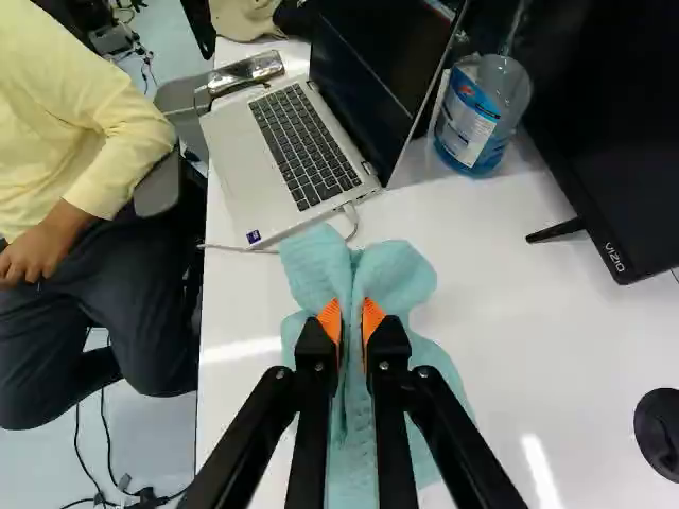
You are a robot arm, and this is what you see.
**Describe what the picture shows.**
A black gripper with orange tips pinches a teal cloth over a white table that also holds an open laptop, a bottle of blue liquid and a Vizio screen, while a person in a yellow shirt sits alongside.

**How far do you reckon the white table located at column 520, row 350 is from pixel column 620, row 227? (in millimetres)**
~163 millimetres.

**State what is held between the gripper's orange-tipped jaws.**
A light teal cloth

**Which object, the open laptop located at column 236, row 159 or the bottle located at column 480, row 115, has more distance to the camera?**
The open laptop.

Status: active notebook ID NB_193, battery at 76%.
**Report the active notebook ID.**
NB_193

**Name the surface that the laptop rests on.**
A glossy white table

